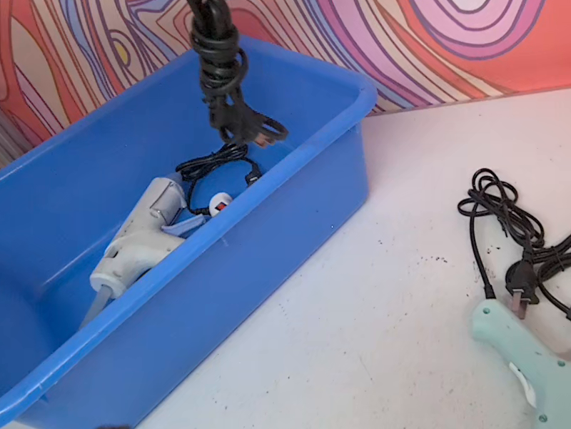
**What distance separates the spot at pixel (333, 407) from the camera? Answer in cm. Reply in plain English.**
The camera is separated from the spot at pixel (333, 407) by 39 cm.

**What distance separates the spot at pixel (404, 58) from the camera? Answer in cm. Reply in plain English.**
The camera is separated from the spot at pixel (404, 58) by 60 cm.

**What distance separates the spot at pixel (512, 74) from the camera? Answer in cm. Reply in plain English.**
The camera is separated from the spot at pixel (512, 74) by 57 cm.

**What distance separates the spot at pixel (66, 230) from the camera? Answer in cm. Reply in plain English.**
The camera is separated from the spot at pixel (66, 230) by 63 cm.

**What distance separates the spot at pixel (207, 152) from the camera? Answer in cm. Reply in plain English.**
The camera is separated from the spot at pixel (207, 152) by 69 cm.

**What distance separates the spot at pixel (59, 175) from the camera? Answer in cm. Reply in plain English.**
The camera is separated from the spot at pixel (59, 175) by 60 cm.

